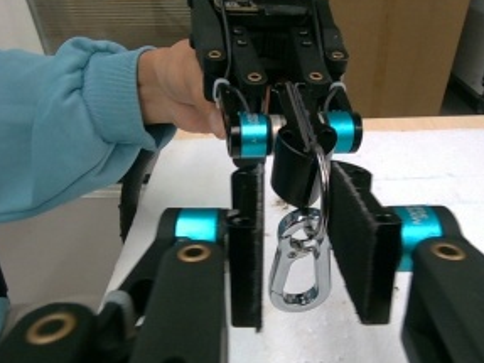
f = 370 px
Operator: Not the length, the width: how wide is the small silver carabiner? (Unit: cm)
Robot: 1.9 cm
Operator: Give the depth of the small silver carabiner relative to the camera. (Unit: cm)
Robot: 11.8 cm
